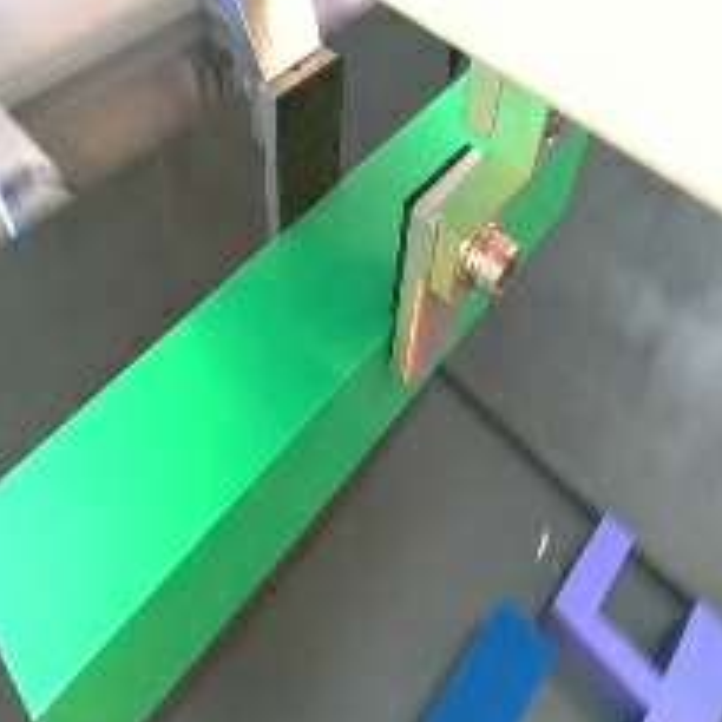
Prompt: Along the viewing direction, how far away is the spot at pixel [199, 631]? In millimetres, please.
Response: roughly 140 mm

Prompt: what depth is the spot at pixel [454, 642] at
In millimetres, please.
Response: roughly 344 mm

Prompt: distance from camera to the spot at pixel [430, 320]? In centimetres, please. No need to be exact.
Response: roughly 15 cm

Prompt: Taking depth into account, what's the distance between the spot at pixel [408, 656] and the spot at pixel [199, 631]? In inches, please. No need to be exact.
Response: roughly 9 in

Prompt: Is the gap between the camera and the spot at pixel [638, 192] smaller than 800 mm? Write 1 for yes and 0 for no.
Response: 1

